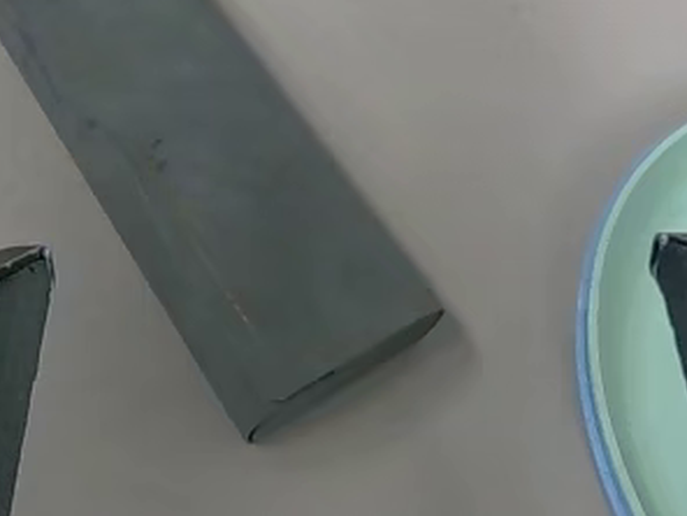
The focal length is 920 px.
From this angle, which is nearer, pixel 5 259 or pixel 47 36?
pixel 5 259

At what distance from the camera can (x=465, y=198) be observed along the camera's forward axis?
0.273 meters

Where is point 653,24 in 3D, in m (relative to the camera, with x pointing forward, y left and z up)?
(0.317, -0.105, 0.080)

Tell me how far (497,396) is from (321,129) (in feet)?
0.295

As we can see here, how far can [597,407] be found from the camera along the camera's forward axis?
0.761 ft

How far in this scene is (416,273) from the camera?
9.17 inches

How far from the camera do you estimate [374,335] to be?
8.78 inches

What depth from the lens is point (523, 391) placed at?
24.9cm

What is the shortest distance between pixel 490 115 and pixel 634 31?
6.6 cm

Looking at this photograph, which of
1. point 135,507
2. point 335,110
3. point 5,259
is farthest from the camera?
point 335,110

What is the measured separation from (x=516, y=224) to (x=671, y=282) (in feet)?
0.548

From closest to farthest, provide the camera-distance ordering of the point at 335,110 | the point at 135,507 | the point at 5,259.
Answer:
the point at 5,259, the point at 135,507, the point at 335,110

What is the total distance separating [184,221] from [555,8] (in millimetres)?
158

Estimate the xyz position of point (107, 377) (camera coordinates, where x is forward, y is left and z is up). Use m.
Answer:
(0.236, 0.061, -0.031)

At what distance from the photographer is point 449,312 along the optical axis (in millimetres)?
255

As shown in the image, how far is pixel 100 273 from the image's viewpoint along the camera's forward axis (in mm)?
247

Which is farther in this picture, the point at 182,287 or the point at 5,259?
the point at 182,287

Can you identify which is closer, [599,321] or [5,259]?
[5,259]

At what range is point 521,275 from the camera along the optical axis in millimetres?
264

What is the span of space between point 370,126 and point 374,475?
0.102 metres

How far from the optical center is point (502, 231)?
0.271m

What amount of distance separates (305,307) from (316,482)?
4.5 cm

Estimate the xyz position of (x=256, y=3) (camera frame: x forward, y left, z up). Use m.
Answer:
(0.288, 0.028, 0.082)
